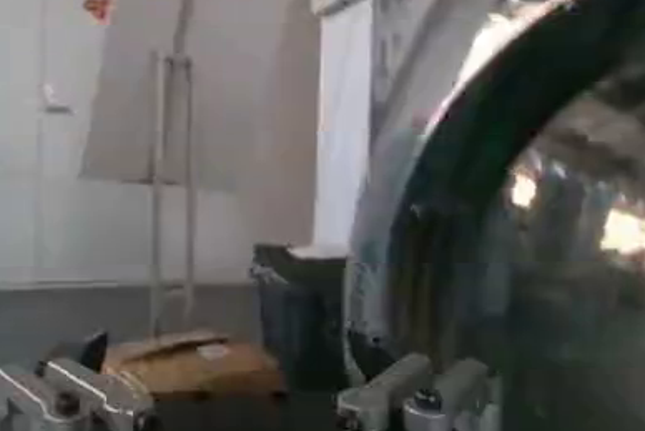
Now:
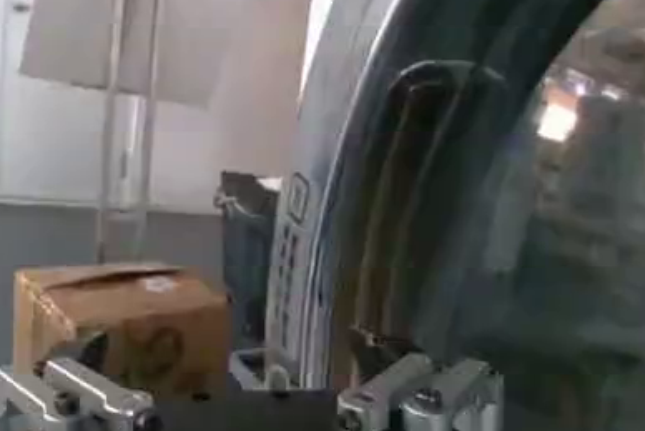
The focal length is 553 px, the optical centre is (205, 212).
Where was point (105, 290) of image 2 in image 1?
[171, 359]
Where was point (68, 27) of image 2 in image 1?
[118, 134]
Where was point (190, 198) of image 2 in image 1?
[221, 271]
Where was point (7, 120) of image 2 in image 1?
[46, 212]
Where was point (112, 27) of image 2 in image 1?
[154, 130]
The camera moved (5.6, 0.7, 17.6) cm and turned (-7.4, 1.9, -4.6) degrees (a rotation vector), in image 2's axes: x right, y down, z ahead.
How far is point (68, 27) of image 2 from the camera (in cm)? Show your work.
In image 1: (118, 134)
Lens distortion: small
With the camera's turn undone = (118, 134) rotated by (7.4, -1.9, 4.6) degrees = (106, 51)
Disparity in x = 106 - 68 = 38 px
Pixels from centre = 106 - 205 = -99 px
Depth = (focal length * move right - pixels from centre * move ahead) / disparity = (553 * 5.6 - (-99) * 17.6) / 38 = (3096.8 - (-1742.4)) / 38 = 4839.2 / 38 = 127.3 cm
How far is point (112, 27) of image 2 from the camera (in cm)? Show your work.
In image 1: (154, 130)
Lens distortion: small
With the camera's turn undone = (154, 130) rotated by (7.4, -1.9, 4.6) degrees = (144, 50)
Disparity in x = 144 - 112 = 32 px
Pixels from centre = 144 - 205 = -61 px
Depth = (focal length * move right - pixels from centre * move ahead) / disparity = (553 * 5.6 - (-61) * 17.6) / 32 = (3096.8 - (-1073.6)) / 32 = 4170.4 / 32 = 130.3 cm
